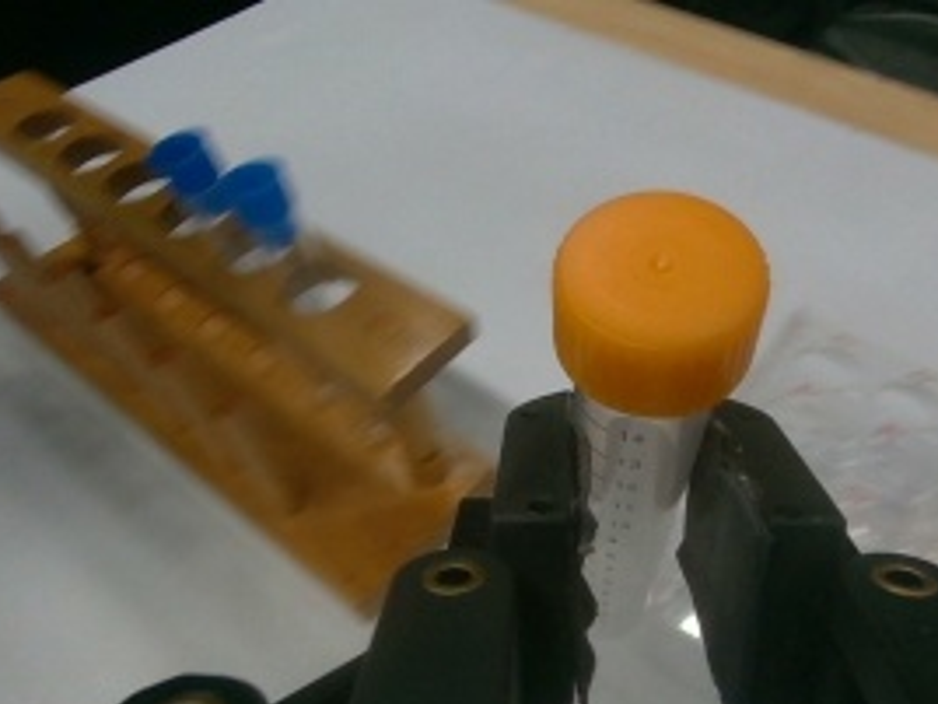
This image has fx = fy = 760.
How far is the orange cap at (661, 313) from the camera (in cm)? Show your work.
True size ≈ 2.1 cm
Opposite edges: (661, 194), (661, 415)
Apparent size = 415 - 194 = 221 px
Distance from the camera = focal length × true size / apparent size = 760 × 2.1 / 221 = 7.2 cm
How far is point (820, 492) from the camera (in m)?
0.079
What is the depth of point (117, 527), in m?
0.272
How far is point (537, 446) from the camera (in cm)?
8.7
